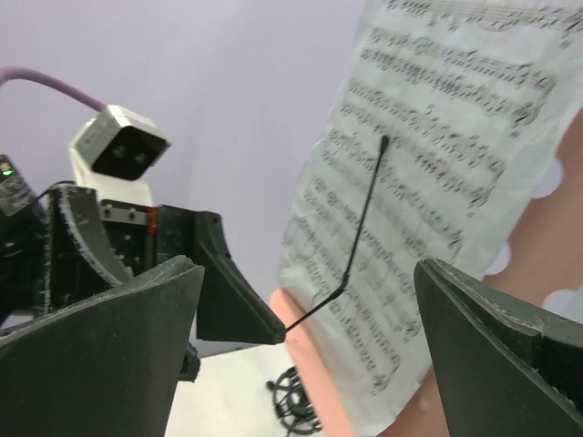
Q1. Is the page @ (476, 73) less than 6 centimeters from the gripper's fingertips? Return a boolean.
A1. false

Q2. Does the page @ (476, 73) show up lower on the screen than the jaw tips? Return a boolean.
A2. false

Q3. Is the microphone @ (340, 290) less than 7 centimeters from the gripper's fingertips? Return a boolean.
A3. false

